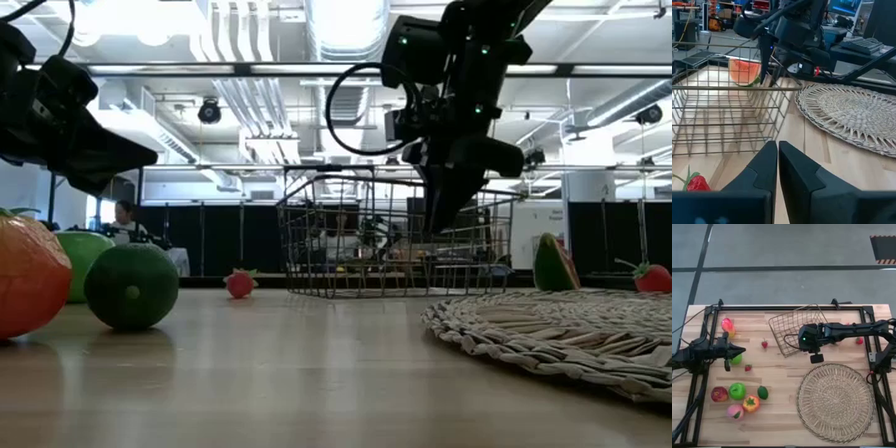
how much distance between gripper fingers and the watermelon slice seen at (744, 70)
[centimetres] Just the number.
40
